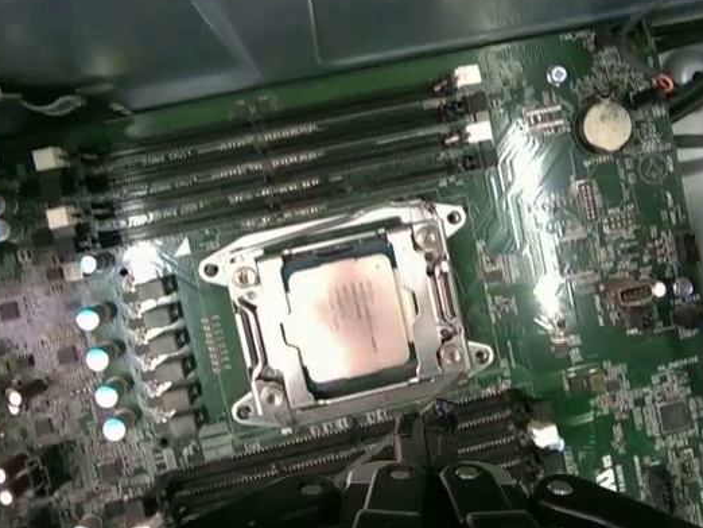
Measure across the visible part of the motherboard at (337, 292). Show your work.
Actual size ≈ 15.3 cm
Endpoints: (332, 75), (342, 474)
Apparent size = √((342 − 332)² + (474 − 75)²) = 399 px
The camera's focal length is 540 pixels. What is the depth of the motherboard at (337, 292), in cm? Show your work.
Distance from the camera = focal length × actual size ÷ apparent size = 540 × 15.3 ÷ 399 = 20.7 cm
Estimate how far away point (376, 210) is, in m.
0.20
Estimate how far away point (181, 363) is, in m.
0.20
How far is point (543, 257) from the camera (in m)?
0.21
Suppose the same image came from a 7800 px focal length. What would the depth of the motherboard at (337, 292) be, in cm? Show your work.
Distance from the camera = focal length × actual size ÷ apparent size = 7800 × 15.3 ÷ 399 = 299.1 cm
